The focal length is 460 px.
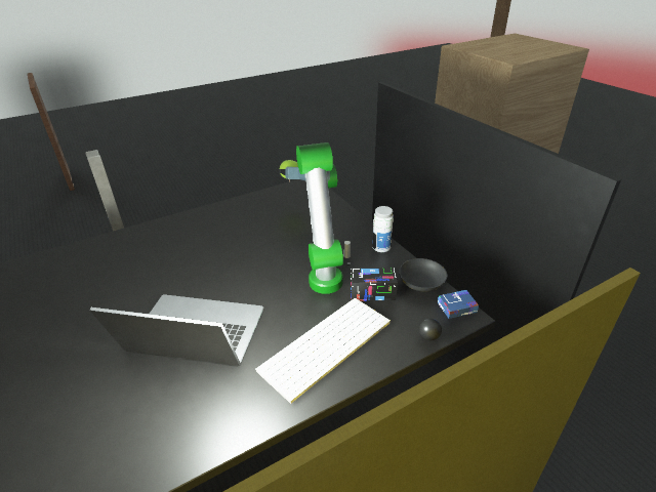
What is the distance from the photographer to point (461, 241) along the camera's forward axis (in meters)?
1.777

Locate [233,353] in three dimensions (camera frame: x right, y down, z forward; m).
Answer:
(-0.224, 0.253, 1.074)

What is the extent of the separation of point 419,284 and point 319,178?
1.453 feet

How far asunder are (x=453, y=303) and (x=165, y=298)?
824 mm

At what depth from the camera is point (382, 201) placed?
2.182m

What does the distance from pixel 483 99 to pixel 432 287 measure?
45.69 inches

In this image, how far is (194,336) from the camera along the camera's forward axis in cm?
104.1

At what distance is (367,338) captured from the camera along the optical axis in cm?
118.6

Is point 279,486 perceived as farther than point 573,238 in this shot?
No

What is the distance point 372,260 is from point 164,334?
27.06 inches

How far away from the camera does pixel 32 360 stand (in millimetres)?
1163

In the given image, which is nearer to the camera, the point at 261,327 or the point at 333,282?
the point at 261,327

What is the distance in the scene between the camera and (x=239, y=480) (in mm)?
1522

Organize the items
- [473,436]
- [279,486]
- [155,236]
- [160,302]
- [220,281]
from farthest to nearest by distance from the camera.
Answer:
[155,236] > [220,281] > [160,302] > [473,436] > [279,486]

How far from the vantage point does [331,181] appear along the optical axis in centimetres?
149.3

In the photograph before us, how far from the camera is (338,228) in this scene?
1634 millimetres

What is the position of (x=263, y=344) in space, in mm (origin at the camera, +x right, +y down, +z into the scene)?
(-168, 259, 1191)

